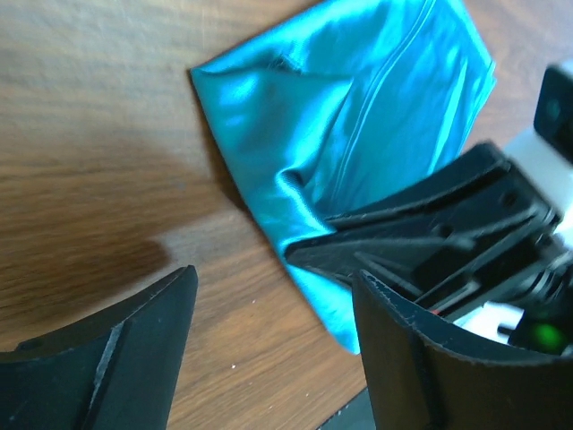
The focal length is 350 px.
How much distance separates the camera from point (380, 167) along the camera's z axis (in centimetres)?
24.8

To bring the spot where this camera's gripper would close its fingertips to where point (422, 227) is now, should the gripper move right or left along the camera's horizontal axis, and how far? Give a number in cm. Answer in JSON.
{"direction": "right", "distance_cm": 7.5}

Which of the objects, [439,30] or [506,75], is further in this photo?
[506,75]

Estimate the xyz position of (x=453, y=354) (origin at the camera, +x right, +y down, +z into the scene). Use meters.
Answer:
(0.029, 0.025, 0.063)

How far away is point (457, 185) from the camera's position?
0.18 metres

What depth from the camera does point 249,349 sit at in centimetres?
22.4

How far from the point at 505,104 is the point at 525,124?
0.12m

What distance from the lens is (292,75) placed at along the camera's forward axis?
0.528ft

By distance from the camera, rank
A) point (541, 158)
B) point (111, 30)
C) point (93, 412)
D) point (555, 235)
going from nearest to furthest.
point (93, 412) → point (111, 30) → point (555, 235) → point (541, 158)

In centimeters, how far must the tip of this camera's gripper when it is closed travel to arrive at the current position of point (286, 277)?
7.5

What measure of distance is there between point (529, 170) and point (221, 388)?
0.22 m

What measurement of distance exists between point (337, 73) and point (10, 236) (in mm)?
160

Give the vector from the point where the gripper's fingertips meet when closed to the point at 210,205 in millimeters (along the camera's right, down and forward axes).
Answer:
(-29, -30, 13)

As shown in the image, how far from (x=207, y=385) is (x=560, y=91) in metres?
0.24

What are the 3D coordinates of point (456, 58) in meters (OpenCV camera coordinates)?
(0.127, -0.124, 0.268)

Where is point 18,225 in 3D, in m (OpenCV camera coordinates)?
(-0.089, 0.002, 0.111)

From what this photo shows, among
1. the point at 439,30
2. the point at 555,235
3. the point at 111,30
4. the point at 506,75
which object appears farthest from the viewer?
the point at 506,75

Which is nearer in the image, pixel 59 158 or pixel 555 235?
pixel 59 158

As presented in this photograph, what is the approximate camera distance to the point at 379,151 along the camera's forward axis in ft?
0.79

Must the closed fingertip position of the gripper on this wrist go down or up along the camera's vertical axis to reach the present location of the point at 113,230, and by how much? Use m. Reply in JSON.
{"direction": "up", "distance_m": 0.019}

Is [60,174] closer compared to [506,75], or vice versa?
[60,174]

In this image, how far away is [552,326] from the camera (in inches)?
9.53

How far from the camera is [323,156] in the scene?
20.2 cm

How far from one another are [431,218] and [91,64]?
0.525ft

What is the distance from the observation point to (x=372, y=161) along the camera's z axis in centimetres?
23.8

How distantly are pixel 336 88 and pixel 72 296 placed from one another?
0.15 meters

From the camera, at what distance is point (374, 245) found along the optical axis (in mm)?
182
